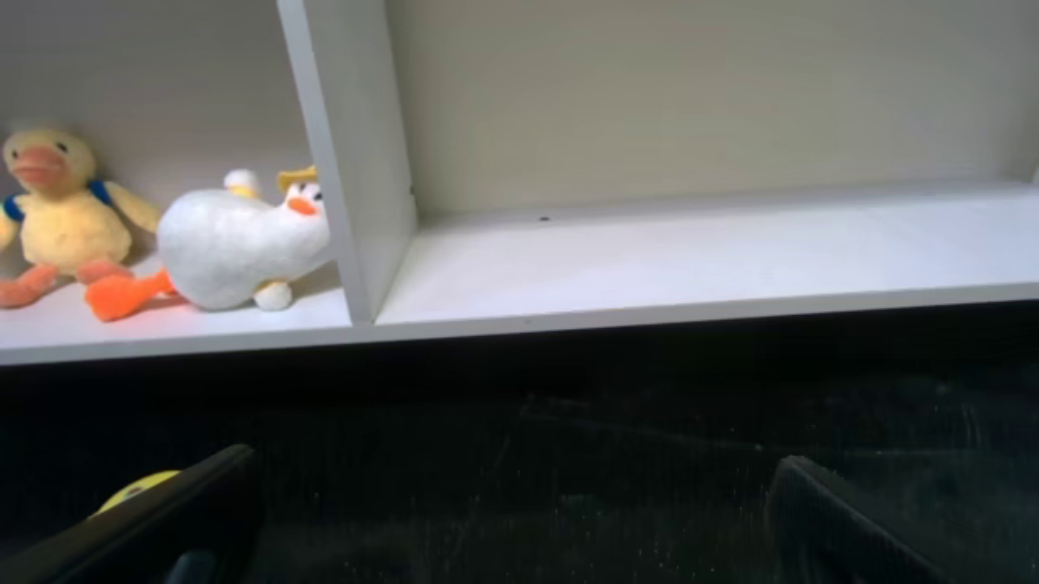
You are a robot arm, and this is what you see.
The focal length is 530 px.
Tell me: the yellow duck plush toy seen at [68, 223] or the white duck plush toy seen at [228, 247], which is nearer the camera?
The white duck plush toy.

